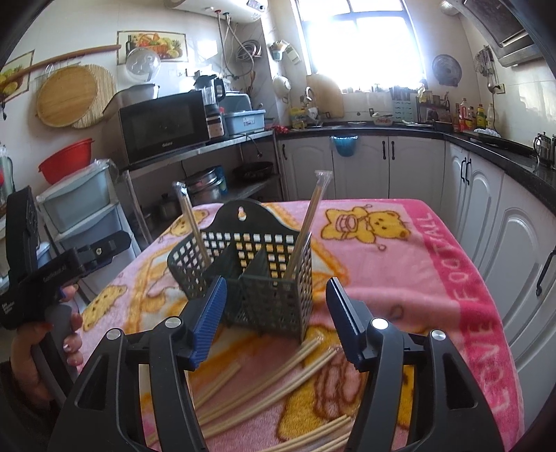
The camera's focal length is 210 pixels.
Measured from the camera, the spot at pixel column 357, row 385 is 173 mm away.
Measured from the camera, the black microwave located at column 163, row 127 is 743 mm away.
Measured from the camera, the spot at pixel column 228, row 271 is 273 mm away.
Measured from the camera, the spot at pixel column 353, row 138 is 1198 mm away.
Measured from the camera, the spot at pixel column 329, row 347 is 227 mm away.
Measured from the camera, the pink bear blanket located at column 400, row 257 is 344 mm away.
